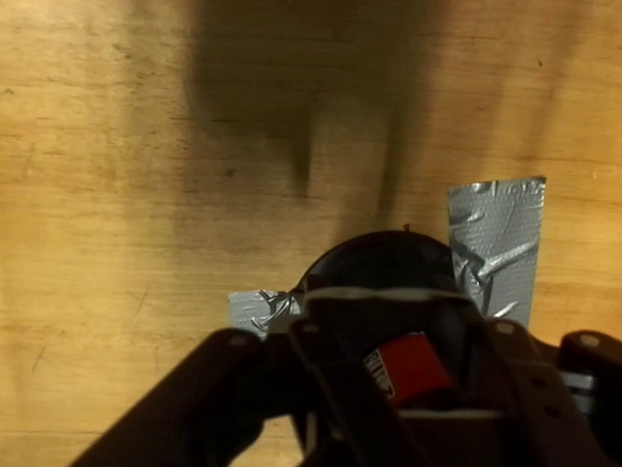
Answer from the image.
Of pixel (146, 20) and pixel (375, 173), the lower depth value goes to pixel (146, 20).
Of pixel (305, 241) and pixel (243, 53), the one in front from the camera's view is pixel (243, 53).
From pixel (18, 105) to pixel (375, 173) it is 6.3 inches.
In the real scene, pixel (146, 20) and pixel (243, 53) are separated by 1.6 inches, point to point.
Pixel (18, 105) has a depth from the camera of 8.0 inches.
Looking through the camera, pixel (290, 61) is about 8.3 inches away.
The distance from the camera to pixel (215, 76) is 8.2 inches.
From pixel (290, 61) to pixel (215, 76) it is 1.3 inches.
